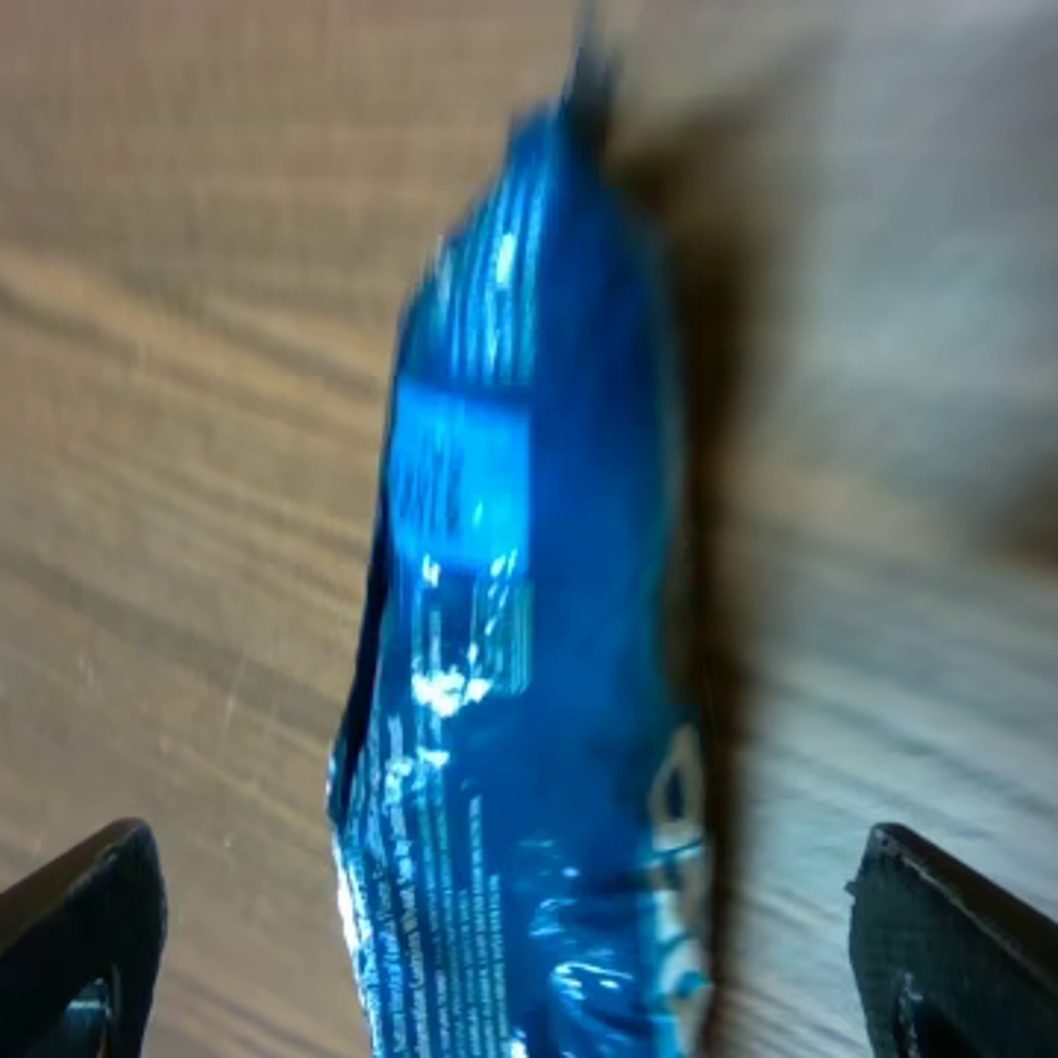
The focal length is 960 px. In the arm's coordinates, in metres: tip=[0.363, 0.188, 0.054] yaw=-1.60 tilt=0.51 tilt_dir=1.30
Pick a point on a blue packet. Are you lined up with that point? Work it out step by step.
Blue packet: at (515, 762)
Going straight down, the gripper lands at: (625, 728)
Gap right in the picture: about -0.011 m
Gap up in the picture: about -0.003 m
Picture right, in the arm's axes = (cos(yaw), sin(yaw)) = (cos(-1.60), sin(-1.60)) = (-0.029, -1.000)
Picture up, in the arm's axes = (-sin(yaw), cos(yaw)) = (1.000, -0.029)
Move = gap right * picture right + gap up * picture up = -0.011 * (-0.029, -1.000) + (-0.003) * (1.000, -0.029) = (-0.003, 0.011) m
New position = tip + move = (0.363, 0.188) + (-0.003, 0.011) = (0.360, 0.199) m
Distance to move = sqrt((-0.003)^2 + 0.011^2) = 0.011 m
Lined up (within 0.02 m)? 0.011 < 0.02, so yes
